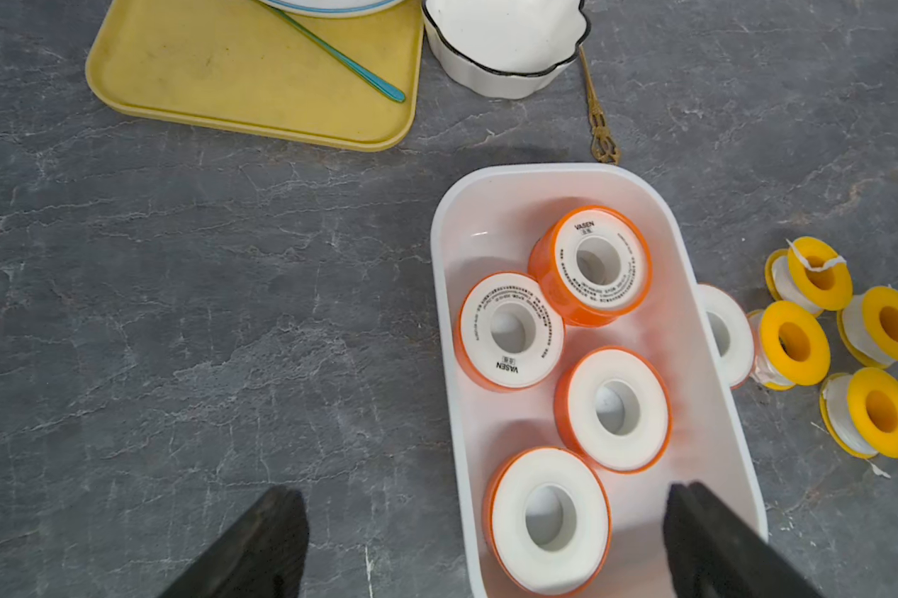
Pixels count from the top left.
The approach-axis offset between the TCP and the yellow spool at (878, 429) is 18.9 cm.
Compared with the jaws, the yellow spool at (878, 429) is off to the right.
